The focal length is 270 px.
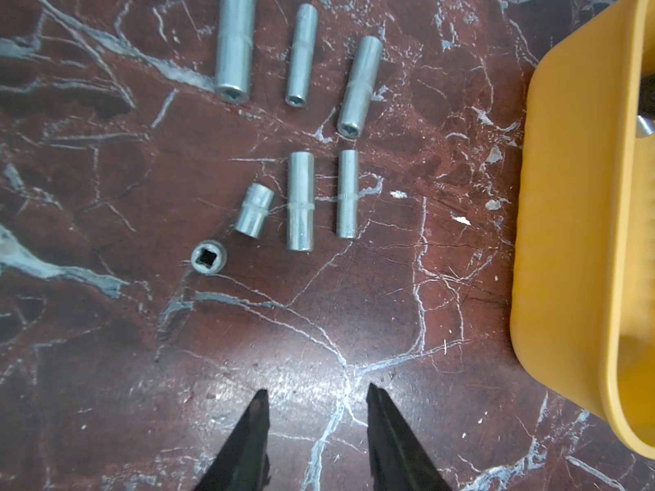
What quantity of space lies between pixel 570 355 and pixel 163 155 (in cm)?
23.1

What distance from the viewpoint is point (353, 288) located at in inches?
6.49

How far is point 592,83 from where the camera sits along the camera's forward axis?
146 millimetres

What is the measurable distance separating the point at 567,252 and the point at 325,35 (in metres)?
0.175

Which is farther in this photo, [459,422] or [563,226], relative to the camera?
[459,422]

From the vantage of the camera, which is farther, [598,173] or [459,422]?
[459,422]

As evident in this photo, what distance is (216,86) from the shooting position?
0.421 feet

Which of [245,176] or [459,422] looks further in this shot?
[459,422]

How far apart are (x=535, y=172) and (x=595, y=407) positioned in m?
0.125

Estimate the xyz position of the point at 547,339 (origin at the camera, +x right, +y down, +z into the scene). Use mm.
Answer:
(127, 51, 163)

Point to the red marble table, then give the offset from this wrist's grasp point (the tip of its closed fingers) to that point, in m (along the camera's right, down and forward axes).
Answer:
[55, 213], offset (-0.122, -0.064, 0.026)

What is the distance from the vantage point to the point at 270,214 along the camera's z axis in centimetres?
15.0

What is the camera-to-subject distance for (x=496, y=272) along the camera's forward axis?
7.69 inches

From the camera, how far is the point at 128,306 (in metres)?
0.131

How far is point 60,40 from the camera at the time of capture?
0.395ft

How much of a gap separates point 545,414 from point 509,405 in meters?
0.036

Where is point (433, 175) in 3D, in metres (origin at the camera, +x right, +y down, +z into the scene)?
(0.068, -0.042, 0.179)

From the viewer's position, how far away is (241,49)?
0.129 metres
